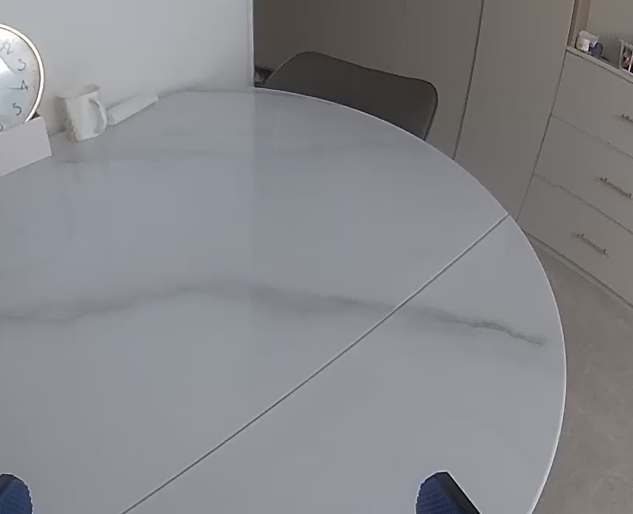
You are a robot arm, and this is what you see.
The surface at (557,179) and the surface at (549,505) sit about 1.381 m from each other.
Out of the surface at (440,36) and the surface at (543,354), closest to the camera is the surface at (543,354).
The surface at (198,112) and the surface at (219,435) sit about 0.759 m from each other.
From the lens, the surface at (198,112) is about 0.949 m away.
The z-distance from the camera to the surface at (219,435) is 0.369 m.
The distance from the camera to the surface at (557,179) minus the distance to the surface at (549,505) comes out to 0.827 m.
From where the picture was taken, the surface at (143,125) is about 0.885 m away.
